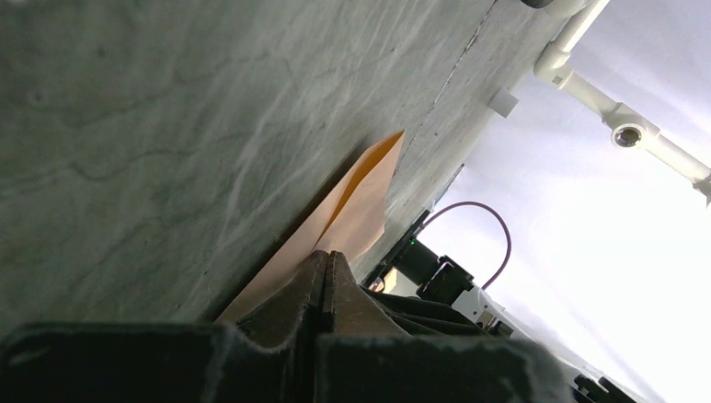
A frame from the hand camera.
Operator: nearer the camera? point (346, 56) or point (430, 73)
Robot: point (346, 56)
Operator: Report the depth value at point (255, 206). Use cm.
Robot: 7.5 cm
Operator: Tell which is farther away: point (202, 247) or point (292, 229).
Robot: point (292, 229)
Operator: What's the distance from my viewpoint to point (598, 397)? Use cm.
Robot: 45.0 cm
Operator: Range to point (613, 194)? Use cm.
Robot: 74.6 cm
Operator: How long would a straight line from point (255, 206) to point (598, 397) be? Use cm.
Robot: 52.6 cm
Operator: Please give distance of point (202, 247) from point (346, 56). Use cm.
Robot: 4.0 cm
